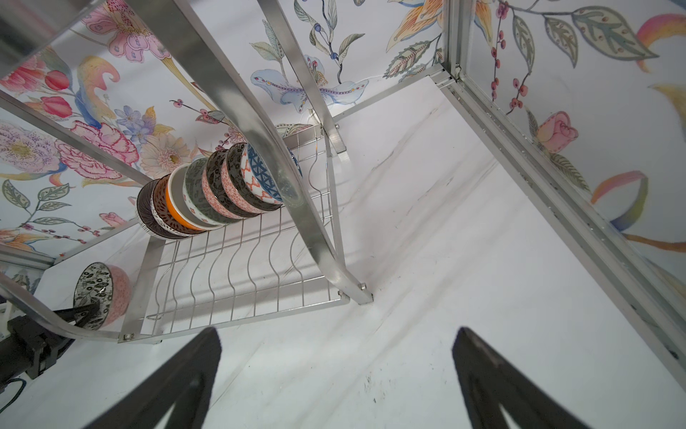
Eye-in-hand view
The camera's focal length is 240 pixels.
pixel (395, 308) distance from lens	31.0 cm.
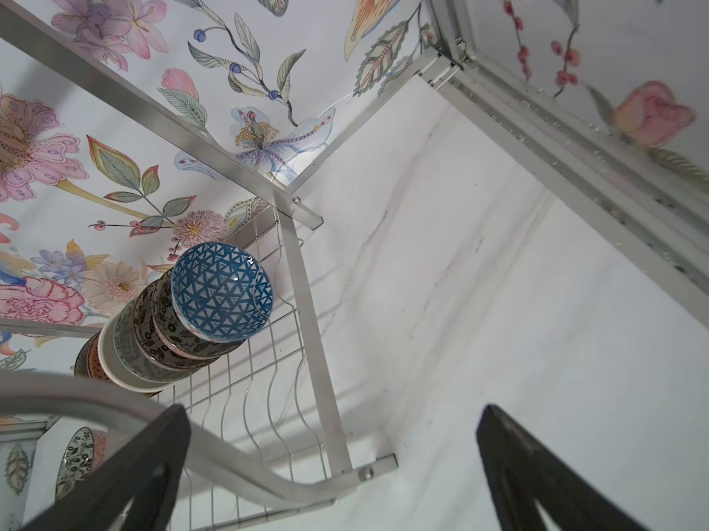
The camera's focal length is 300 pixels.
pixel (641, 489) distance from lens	20.4 cm.
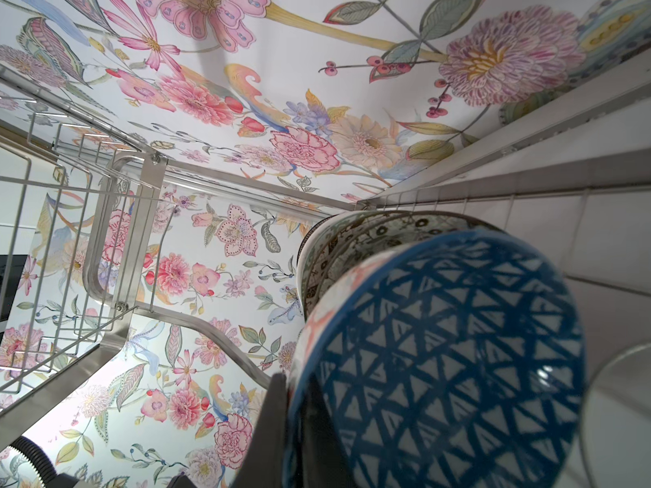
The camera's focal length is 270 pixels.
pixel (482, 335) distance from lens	13.5 cm.
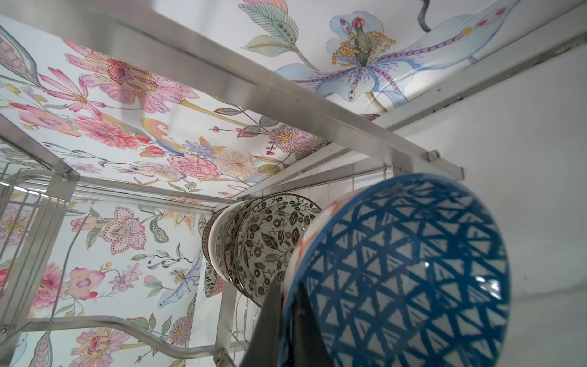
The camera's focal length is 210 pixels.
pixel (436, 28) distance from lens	20.0 cm.
